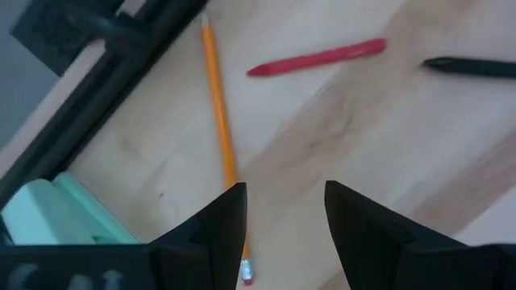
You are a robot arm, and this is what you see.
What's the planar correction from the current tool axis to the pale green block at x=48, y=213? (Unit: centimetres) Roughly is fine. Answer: Left by 14 cm, down by 4 cm
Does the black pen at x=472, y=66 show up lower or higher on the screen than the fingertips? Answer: Higher
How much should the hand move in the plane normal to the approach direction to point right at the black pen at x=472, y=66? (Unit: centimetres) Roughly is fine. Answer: Right by 12 cm, up by 5 cm
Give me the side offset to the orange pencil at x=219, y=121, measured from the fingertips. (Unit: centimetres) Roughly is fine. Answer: Left by 4 cm
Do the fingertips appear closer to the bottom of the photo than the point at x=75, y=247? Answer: No
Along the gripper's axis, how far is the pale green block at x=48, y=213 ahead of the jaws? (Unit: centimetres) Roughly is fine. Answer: 4 cm
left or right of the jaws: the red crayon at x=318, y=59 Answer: Right
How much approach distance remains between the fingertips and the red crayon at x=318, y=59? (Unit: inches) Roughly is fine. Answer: 3 in
